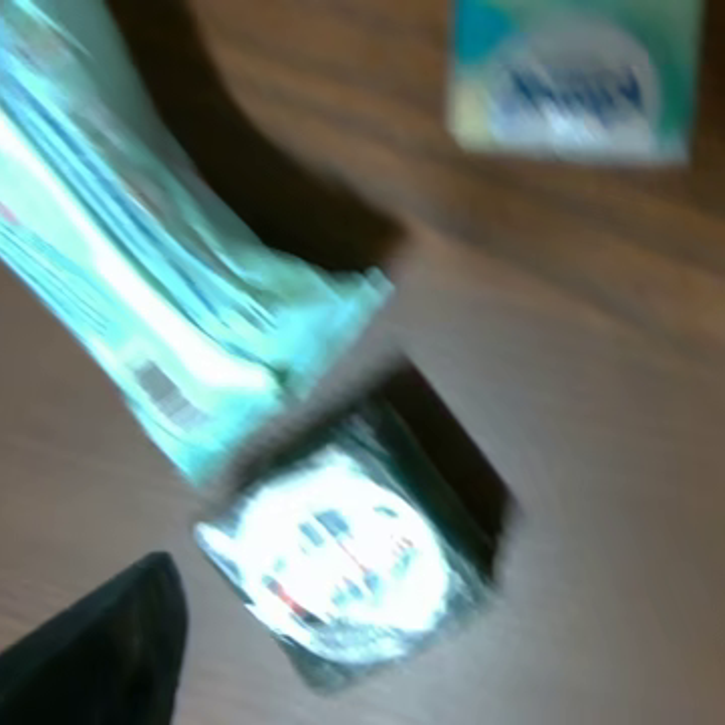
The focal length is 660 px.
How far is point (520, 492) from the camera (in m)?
0.191
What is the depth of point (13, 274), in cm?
19.1
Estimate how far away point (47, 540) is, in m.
0.213
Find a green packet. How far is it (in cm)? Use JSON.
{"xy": [210, 321], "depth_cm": 14.9}
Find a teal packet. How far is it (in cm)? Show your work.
Pixel: (572, 69)
Endpoints: (450, 81), (693, 81)
Size in the image = 693 − 450 = 243 px
Physical size ≈ 5.1 cm
Depth = focal length × physical size / size in the image = 660 × 5.1 / 243 = 13.9 cm
